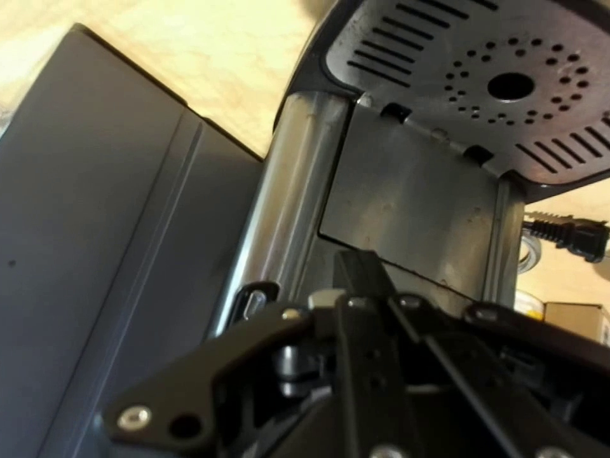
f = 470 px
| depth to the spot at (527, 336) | 11.5 centimeters |
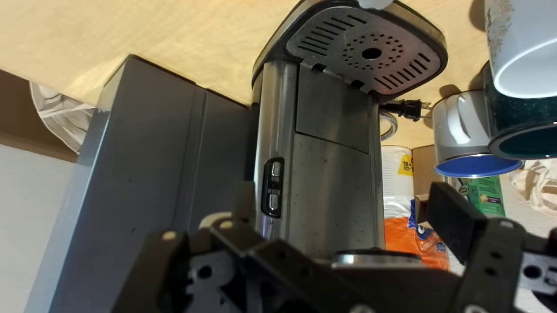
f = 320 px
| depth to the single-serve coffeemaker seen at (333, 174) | 32.1 centimeters |
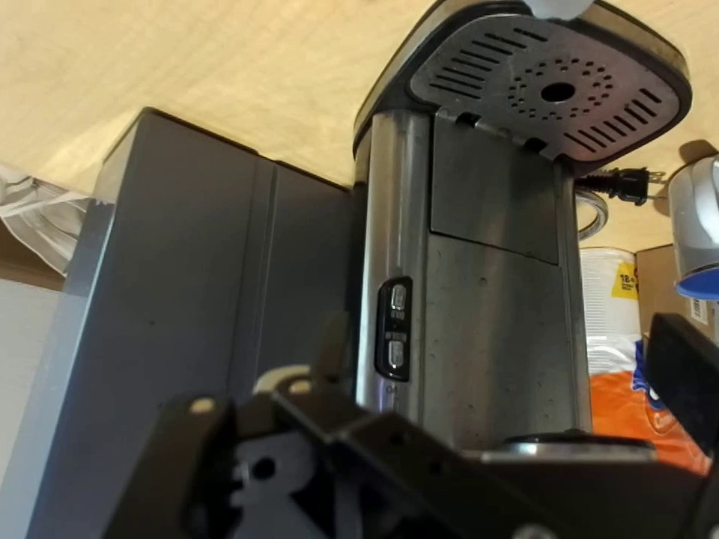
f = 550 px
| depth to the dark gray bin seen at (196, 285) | 37.5 centimeters |
